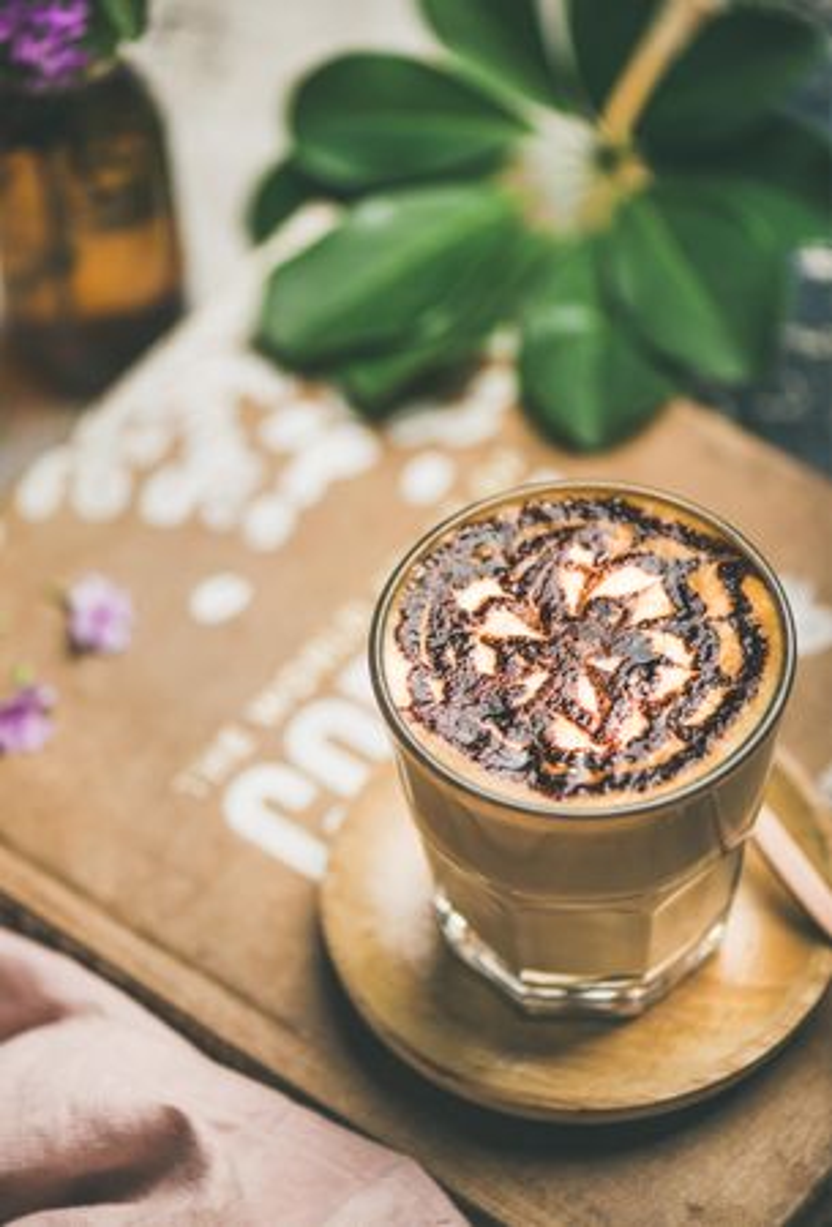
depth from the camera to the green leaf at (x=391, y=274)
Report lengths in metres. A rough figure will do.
0.70 metres from the camera.

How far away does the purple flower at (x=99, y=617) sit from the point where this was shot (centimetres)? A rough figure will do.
About 66 centimetres.

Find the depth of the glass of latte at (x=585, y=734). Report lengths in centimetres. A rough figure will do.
The glass of latte at (x=585, y=734) sits about 53 centimetres away.

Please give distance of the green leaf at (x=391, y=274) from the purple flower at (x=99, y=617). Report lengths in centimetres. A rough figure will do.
12 centimetres

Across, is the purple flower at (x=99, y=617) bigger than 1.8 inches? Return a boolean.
false

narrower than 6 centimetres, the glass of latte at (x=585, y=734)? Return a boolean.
false

